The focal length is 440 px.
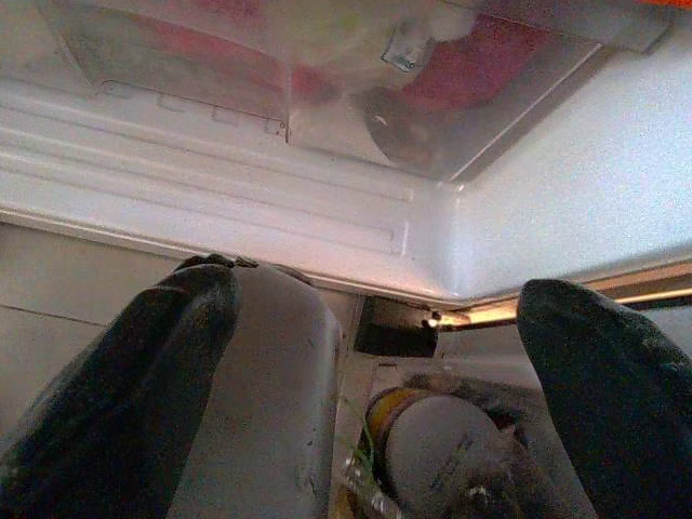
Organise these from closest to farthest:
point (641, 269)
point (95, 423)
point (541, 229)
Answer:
1. point (95, 423)
2. point (641, 269)
3. point (541, 229)

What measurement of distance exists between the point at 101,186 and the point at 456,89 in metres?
0.223

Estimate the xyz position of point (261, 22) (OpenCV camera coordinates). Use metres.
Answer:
(-0.039, -0.104, 0.196)

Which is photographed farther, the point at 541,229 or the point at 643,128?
the point at 541,229

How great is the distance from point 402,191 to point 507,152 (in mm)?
74

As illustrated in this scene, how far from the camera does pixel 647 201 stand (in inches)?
6.56

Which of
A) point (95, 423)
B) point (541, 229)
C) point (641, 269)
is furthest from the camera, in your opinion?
point (541, 229)

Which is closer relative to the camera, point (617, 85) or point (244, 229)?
point (617, 85)

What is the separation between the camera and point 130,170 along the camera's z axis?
0.922 feet

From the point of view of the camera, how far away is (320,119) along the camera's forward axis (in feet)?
0.871

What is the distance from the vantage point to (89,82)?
27.5 cm

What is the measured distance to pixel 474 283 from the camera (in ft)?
0.955

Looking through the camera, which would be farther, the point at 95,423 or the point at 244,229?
the point at 244,229

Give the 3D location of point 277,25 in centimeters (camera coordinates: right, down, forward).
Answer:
(-3.1, -10.3, 19.7)

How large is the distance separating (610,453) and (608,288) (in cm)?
13.1

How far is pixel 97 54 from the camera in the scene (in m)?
0.250

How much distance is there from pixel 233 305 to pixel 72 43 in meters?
0.230

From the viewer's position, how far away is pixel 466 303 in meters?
0.302

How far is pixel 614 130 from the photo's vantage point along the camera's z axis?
0.615ft

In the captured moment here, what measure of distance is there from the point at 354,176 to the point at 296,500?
23.5 centimetres

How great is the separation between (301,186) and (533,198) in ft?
0.480

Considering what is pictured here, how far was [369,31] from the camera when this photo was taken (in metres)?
0.190

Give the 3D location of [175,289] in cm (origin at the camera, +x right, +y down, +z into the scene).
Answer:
(-2.9, 0.6, 7.5)
